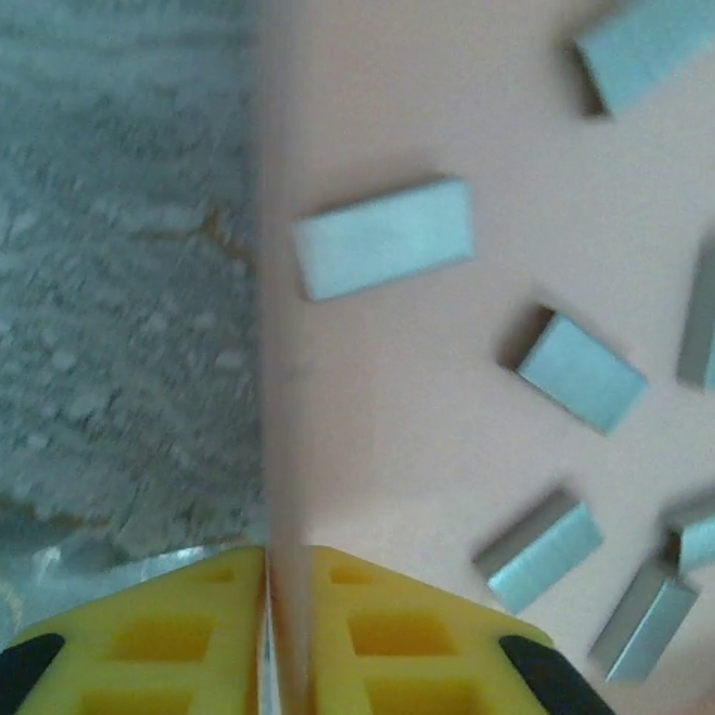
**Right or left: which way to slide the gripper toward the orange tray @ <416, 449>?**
right

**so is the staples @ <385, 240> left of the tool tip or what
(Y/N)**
N

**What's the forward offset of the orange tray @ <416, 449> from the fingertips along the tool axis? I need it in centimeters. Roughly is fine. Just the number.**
2

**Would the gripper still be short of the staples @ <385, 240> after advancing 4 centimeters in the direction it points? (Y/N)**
N

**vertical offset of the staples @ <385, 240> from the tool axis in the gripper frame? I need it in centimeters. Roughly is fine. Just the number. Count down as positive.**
-5

